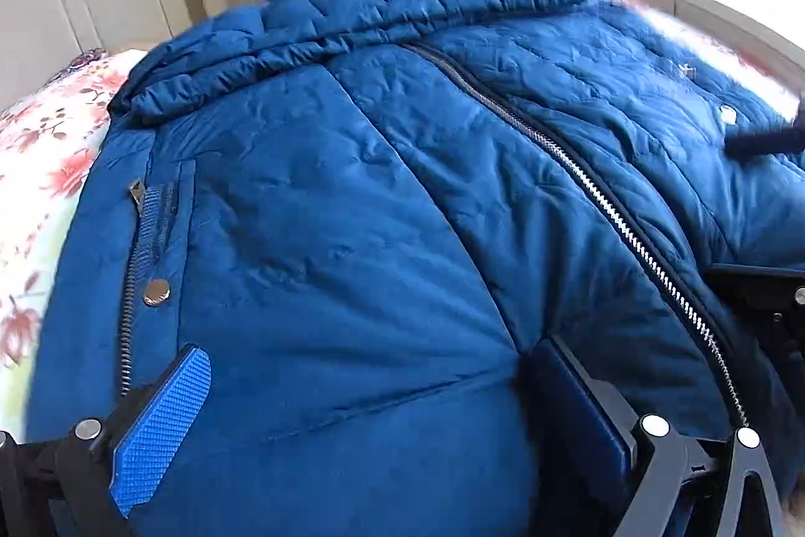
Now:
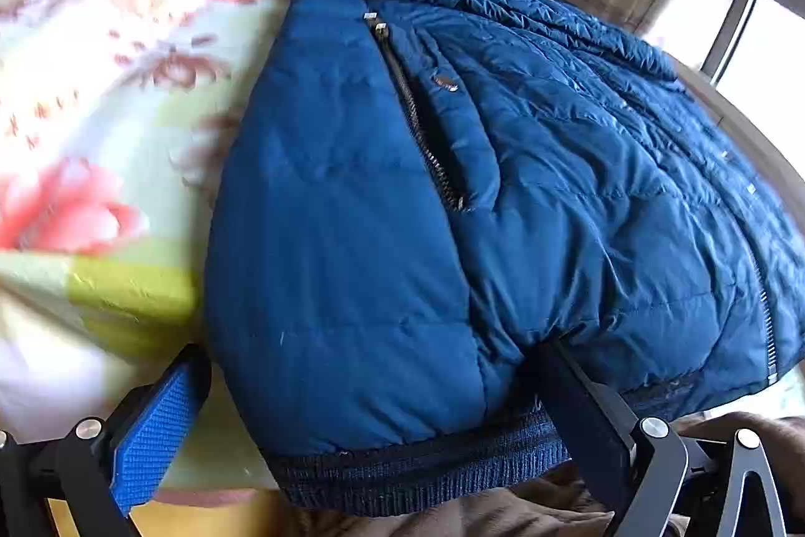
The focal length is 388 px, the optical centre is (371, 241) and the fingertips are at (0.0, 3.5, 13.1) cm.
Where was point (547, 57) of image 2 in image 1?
[348, 103]
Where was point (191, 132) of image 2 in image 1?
[19, 422]
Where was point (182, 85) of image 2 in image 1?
[15, 360]
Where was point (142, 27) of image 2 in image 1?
out of view
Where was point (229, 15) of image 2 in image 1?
[53, 230]
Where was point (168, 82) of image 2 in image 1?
[8, 358]
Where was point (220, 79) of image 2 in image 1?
[32, 345]
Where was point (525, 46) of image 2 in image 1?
[314, 106]
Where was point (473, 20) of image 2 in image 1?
[256, 99]
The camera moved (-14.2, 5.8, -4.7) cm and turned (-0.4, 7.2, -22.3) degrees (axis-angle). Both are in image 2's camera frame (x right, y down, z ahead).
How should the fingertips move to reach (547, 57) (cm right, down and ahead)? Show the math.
Match in image 1: (348, 103)
Lens distortion: too large to triangulate
Depth ≈ 23.9 cm
Right of the camera ≈ 12.8 cm
Down from the camera ≈ -13.4 cm
Offset = (right, down, depth) - fingertips = (12.8, -13.4, 23.9) - (0.0, 3.5, 13.1) = (12.8, -16.9, 10.8) cm
Would closing now pinch that exact spot? no
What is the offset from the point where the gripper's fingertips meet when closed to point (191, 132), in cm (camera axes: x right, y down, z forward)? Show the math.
Match in image 1: (19, 422)
Lens distortion: too large to triangulate
Depth ≈ 13.7 cm
Right of the camera ≈ -7.1 cm
Down from the camera ≈ -4.3 cm
Offset = (right, down, depth) - fingertips = (-7.1, -4.3, 13.7) - (0.0, 3.5, 13.1) = (-7.1, -7.8, 0.6) cm
Would closing now pinch that exact spot? no
